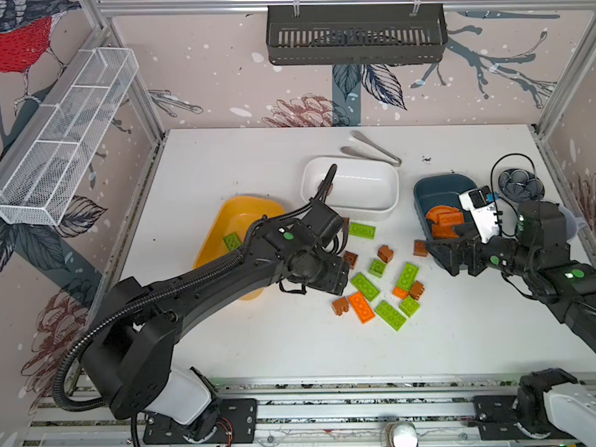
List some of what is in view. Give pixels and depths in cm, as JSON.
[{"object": "green 2x3 lego on orange", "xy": [406, 278], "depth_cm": 91.7}, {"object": "black hanging wire basket", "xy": [354, 37], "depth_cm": 108.7}, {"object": "metal tongs", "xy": [367, 148], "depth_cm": 121.2}, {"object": "brown 2x2 lego on side", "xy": [384, 253], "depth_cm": 94.9}, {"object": "dark patterned ceramic bowl", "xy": [517, 182], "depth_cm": 107.2}, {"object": "round silver button", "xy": [402, 437], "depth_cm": 63.8}]
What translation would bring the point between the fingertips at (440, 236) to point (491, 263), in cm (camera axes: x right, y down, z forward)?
6.0, 2.7, -10.3
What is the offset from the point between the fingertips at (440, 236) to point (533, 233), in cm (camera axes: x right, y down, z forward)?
9.8, -3.4, -16.9
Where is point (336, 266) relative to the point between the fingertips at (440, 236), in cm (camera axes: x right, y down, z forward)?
-20.3, 4.7, -4.2
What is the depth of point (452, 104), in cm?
124.0
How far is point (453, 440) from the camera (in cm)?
72.6
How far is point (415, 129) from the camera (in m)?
1.27
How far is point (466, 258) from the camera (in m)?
0.70
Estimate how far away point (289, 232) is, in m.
0.62
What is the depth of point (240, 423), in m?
0.74
